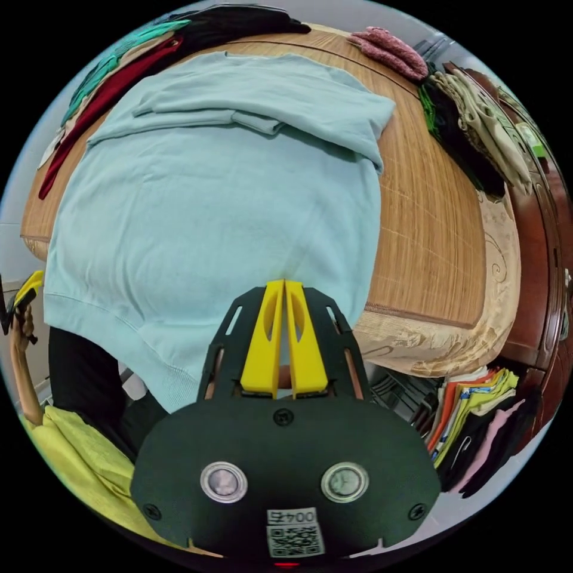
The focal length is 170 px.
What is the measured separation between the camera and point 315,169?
22.3 centimetres

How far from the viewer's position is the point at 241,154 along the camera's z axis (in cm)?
21.8

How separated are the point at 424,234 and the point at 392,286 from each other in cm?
15.3

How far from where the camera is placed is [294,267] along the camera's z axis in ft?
0.76

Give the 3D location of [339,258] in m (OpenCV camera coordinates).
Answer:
(0.072, -0.047, 0.223)

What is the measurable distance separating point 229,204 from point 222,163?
0.272ft

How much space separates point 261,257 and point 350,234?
0.13 m

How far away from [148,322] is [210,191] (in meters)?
0.23

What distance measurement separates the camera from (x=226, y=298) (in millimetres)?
232

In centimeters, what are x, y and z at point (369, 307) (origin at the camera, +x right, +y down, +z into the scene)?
(13.9, 2.6, 26.3)

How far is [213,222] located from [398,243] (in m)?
0.32

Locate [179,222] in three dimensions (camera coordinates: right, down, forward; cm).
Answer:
(-16.7, -10.5, 21.1)

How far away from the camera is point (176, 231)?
0.692 ft

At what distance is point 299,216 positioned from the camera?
0.750 feet

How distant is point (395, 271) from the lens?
26.9 centimetres

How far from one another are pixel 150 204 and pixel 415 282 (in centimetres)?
50.9

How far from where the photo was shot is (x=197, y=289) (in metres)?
0.22

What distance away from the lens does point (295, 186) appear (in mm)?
232

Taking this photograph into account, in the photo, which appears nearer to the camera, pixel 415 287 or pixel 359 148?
pixel 359 148

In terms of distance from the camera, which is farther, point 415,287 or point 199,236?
point 415,287
